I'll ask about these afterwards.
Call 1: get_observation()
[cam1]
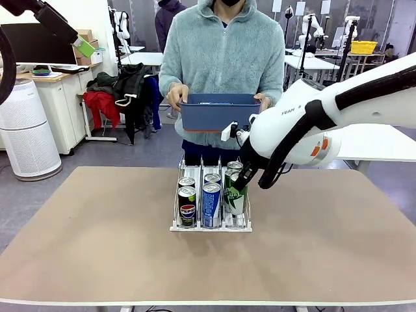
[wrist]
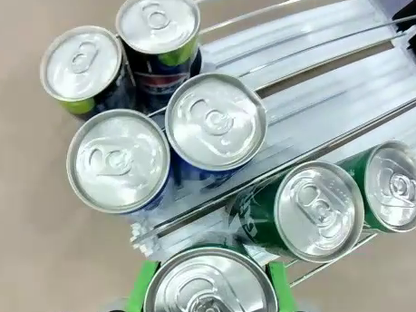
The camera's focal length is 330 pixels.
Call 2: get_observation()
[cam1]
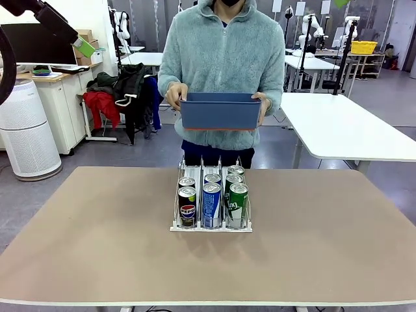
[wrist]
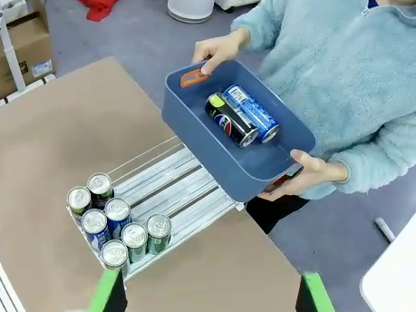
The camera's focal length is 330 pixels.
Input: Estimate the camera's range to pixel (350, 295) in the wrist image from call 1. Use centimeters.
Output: 28.4
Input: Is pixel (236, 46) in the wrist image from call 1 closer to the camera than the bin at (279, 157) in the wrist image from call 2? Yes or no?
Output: yes
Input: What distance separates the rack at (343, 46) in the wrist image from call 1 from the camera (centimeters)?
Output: 33.2
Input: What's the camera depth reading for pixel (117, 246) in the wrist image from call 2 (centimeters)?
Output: 58.8
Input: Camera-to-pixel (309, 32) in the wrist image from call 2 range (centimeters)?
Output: 62.5
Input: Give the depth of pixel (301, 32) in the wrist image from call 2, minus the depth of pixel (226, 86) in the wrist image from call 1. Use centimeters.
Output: 47.3
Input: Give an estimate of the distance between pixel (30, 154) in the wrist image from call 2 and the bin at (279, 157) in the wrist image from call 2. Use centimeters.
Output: 65.4
